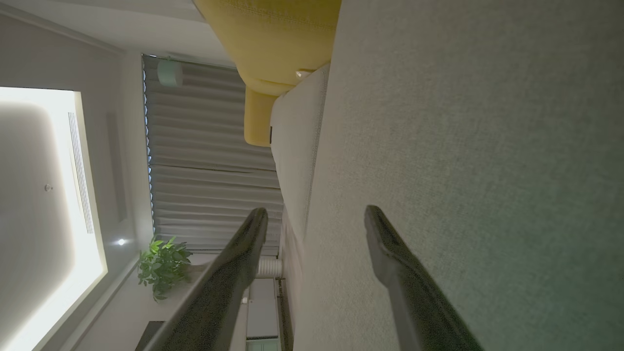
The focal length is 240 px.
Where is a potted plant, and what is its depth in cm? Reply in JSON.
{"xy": [163, 262], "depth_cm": 313.6}
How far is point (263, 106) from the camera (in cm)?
271.3
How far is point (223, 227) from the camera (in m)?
4.036
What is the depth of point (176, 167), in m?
3.601
